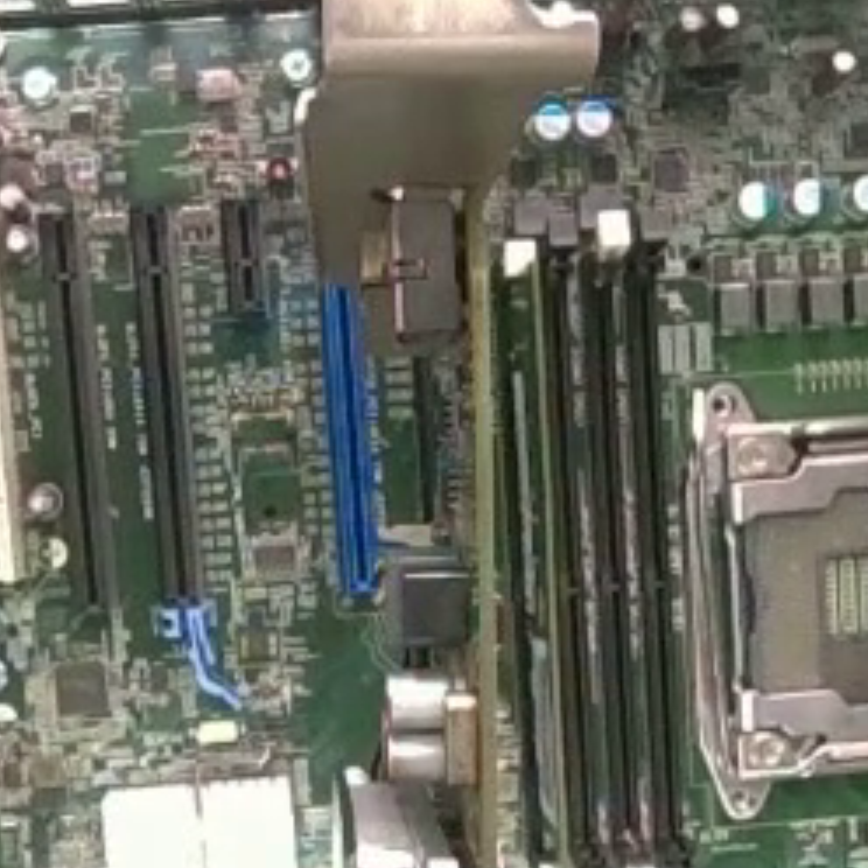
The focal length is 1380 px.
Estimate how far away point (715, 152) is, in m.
0.316
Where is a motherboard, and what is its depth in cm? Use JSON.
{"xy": [866, 834], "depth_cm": 33.2}
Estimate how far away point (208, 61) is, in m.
0.311
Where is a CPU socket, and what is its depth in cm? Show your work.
Pixel: (845, 540)
Opposite edges: (839, 421), (860, 770)
Span in pixels = √((860 − 839)² + (770 − 421)²) = 350 px
Actual span ≈ 8.3 cm
Depth = focal length × actual span ÷ span in pixels = 1380 × 8.3 ÷ 350 = 32.7 cm
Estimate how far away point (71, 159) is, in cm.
31.2
